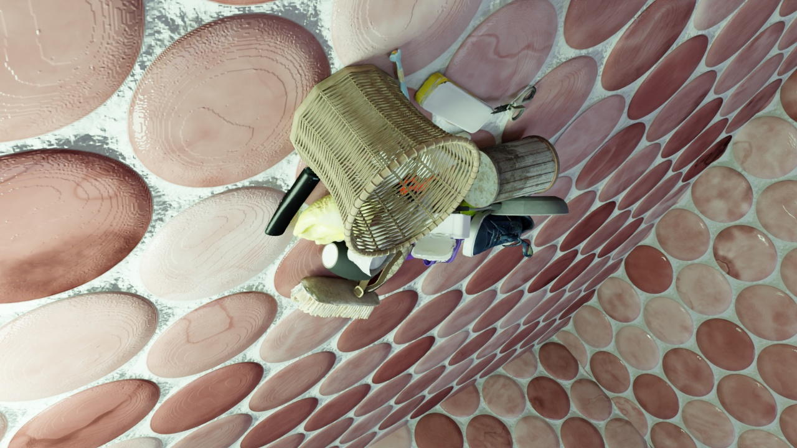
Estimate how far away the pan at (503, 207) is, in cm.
129.4
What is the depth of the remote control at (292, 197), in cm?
95.7
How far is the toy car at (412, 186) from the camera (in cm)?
111.2
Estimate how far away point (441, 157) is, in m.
1.087
